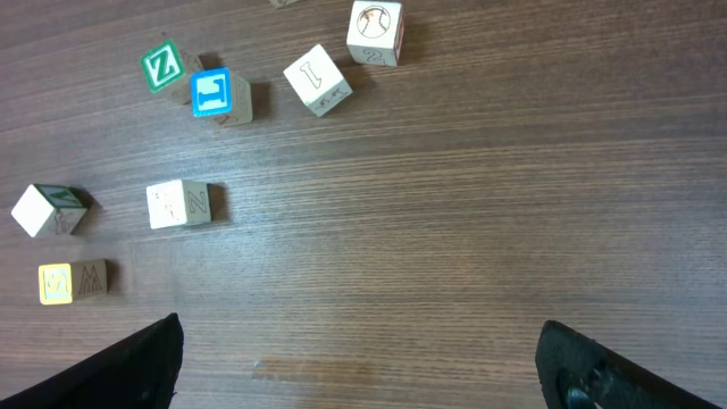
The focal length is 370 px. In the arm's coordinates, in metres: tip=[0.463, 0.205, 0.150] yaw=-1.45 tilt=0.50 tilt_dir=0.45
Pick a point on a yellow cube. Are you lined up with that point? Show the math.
Yellow cube: at (72, 282)
Where the gripper would land: (401, 266)
Error right in the picture ~ -0.240 m
Error up in the picture ~ -0.016 m
Picture right, in the arm's axes = (cos(yaw), sin(yaw)) = (cos(-1.45), sin(-1.45)) = (0.121, -0.993)
Picture up, in the arm's axes = (-sin(yaw), cos(yaw)) = (0.993, 0.121)
Move = error right * picture right + error up * picture up = -0.240 * (0.121, -0.993) + (-0.016) * (0.993, 0.121) = (-0.045, 0.236) m
New position = tip + move = (0.463, 0.205) + (-0.045, 0.236) = (0.418, 0.441) m
Length of the move = sqrt((-0.045)**2 + 0.236**2) = 0.240 m
Lined up (within 0.02 m)? 0.240 >= 0.02, so no
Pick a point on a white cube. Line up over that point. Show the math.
White cube: at (314, 75)
Where the gripper would land: (401, 266)
Error right in the picture ~ -0.053 m
Error up in the picture ~ 0.122 m
Picture right, in the arm's axes = (cos(yaw), sin(yaw)) = (cos(-1.45), sin(-1.45)) = (0.121, -0.993)
Picture up, in the arm's axes = (-sin(yaw), cos(yaw)) = (0.993, 0.121)
Move = error right * picture right + error up * picture up = -0.053 * (0.121, -0.993) + 0.122 * (0.993, 0.121) = (0.115, 0.067) m
New position = tip + move = (0.463, 0.205) + (0.115, 0.067) = (0.578, 0.272) m
Length of the move = sqrt(0.115**2 + 0.067**2) = 0.133 m
Lined up before the move (within 0.02 m)? 0.133 >= 0.02, so no
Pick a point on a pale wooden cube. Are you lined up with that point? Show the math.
Pale wooden cube: at (49, 210)
Where the gripper would land: (401, 266)
Error right in the picture ~ -0.262 m
Error up in the picture ~ 0.036 m
Picture right, in the arm's axes = (cos(yaw), sin(yaw)) = (cos(-1.45), sin(-1.45)) = (0.121, -0.993)
Picture up, in the arm's axes = (-sin(yaw), cos(yaw)) = (0.993, 0.121)
Move = error right * picture right + error up * picture up = -0.262 * (0.121, -0.993) + 0.036 * (0.993, 0.121) = (0.004, 0.265) m
New position = tip + move = (0.463, 0.205) + (0.004, 0.265) = (0.467, 0.470) m
Length of the move = sqrt(0.004**2 + 0.265**2) = 0.265 m
Lined up (within 0.02 m)? 0.265 >= 0.02, so no
